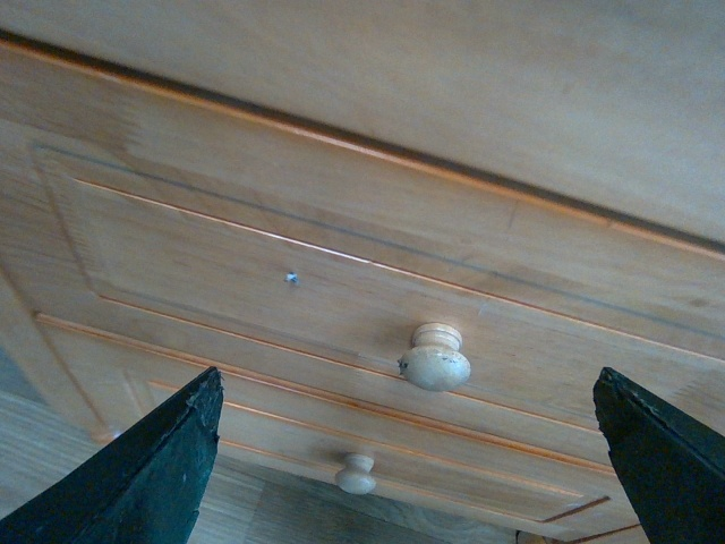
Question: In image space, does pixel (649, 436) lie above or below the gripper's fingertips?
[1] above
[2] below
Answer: 2

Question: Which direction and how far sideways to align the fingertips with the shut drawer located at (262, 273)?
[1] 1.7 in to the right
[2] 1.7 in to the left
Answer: 2

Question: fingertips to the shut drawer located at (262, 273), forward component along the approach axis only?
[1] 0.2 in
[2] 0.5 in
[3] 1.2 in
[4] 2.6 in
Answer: 4

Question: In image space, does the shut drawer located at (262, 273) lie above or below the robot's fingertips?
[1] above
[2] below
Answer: 1

